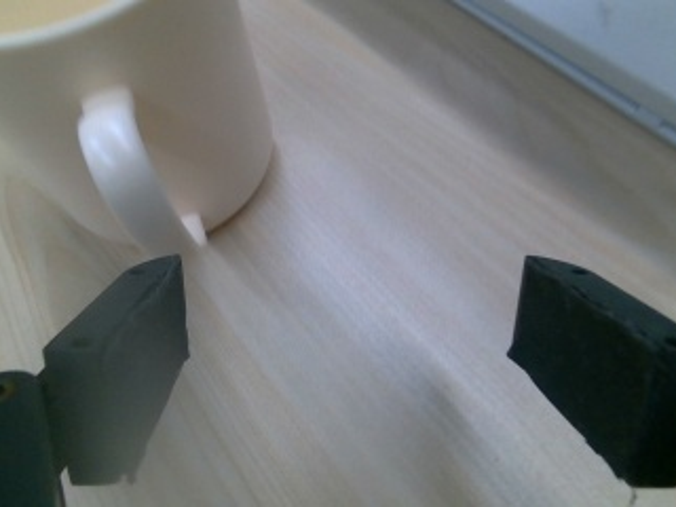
How far is pixel (615, 146) from me, looking through this camera?
Options: 18 centimeters | 72 centimeters | 36 centimeters
18 centimeters
Pixel (155, 214) to pixel (577, 315), how far?
Options: 9 centimeters | 4 centimeters
9 centimeters
Please give distance of pixel (615, 146) from pixel (655, 72).
Options: 6 centimeters | 12 centimeters | 3 centimeters
3 centimeters
For this image, is the camera closer to pixel (577, 315) or not, when compared with pixel (503, 227)?
Options: No | Yes
Yes
